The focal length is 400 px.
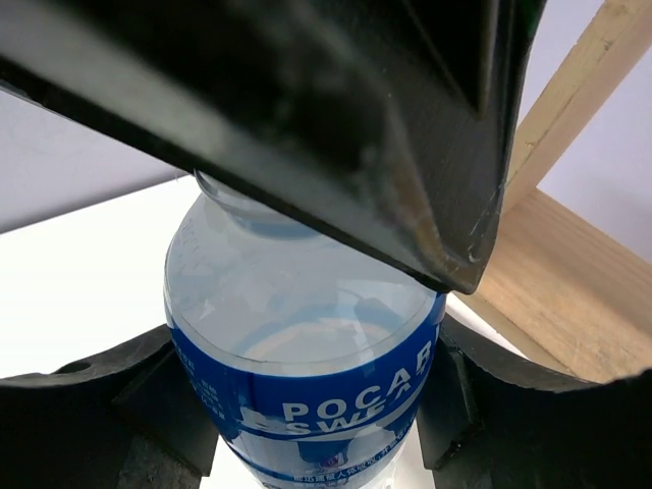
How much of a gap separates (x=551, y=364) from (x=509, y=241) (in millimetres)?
109

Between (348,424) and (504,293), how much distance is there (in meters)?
0.239

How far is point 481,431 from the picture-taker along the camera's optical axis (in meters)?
0.062

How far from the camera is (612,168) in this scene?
538 millimetres

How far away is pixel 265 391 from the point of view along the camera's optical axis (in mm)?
75

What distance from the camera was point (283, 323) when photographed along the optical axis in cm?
7.5

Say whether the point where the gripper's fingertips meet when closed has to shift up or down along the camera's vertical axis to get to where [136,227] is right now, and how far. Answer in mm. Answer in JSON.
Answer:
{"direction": "up", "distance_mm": 37}

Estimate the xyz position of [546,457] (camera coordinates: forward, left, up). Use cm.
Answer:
(4.9, -2.7, -2.7)

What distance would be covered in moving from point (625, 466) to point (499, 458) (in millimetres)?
28

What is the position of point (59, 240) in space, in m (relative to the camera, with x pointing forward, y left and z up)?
(0.460, 0.319, 0.002)

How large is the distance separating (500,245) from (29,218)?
0.518 m

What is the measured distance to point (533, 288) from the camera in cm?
30.3

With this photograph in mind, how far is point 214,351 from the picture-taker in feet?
0.246

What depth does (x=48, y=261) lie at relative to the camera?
0.439m

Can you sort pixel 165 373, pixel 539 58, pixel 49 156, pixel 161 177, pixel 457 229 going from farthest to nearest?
pixel 161 177
pixel 539 58
pixel 49 156
pixel 165 373
pixel 457 229

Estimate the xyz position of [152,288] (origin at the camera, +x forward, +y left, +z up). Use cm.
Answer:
(45.3, 20.7, -5.3)

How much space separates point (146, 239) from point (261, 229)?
0.475 metres

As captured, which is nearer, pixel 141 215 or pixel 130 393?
pixel 130 393

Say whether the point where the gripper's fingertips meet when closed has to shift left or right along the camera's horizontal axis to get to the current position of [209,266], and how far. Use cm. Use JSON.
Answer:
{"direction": "left", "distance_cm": 2.0}

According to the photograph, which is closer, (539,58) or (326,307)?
(326,307)

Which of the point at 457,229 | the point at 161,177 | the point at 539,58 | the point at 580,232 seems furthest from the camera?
the point at 161,177

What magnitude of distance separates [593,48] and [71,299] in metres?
0.485

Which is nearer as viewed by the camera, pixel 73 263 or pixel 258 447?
pixel 258 447

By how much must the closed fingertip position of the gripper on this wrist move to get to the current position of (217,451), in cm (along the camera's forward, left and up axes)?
(21.1, 10.0, -17.1)

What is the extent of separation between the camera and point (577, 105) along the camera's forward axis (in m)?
0.215

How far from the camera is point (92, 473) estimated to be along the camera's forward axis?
64mm

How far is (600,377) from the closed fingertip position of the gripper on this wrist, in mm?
224
